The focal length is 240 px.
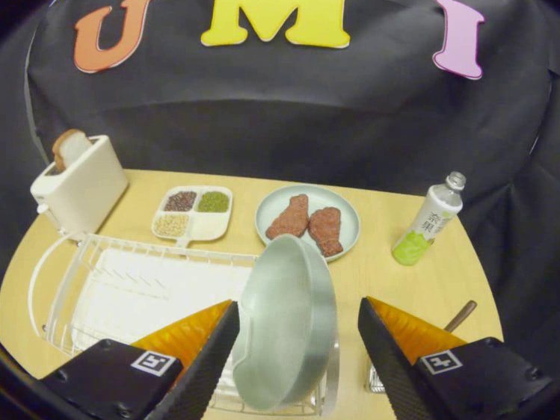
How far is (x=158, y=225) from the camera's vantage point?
0.435m

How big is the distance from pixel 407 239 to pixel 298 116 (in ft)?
1.303

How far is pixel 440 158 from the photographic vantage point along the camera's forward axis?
1.848ft

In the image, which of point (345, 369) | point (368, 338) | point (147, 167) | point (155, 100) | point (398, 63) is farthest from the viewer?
point (147, 167)

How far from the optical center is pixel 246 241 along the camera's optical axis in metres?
0.429

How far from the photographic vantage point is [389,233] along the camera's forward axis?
0.460m

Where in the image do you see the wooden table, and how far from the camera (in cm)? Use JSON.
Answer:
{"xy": [383, 272], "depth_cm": 38.9}

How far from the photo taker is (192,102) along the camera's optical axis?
515 mm

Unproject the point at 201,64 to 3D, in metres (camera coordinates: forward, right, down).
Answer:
(0.438, -0.192, -0.386)

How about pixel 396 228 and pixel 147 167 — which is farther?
pixel 147 167

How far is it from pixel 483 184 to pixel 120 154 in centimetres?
120.9

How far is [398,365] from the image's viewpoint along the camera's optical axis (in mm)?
68

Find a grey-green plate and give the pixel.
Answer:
[283,323]

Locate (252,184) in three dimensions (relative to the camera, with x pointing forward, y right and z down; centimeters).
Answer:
(56.7, -6.6, -7.0)

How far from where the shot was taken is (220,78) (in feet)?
1.538

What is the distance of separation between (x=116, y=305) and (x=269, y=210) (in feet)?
1.183

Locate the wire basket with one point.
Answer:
(374, 382)

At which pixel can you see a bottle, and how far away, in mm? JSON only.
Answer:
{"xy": [429, 223], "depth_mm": 313}

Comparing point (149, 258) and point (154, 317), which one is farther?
point (149, 258)

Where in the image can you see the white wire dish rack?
(114, 294)

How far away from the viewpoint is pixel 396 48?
1.216 feet

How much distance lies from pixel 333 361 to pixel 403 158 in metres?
0.579

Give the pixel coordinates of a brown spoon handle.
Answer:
(460,317)
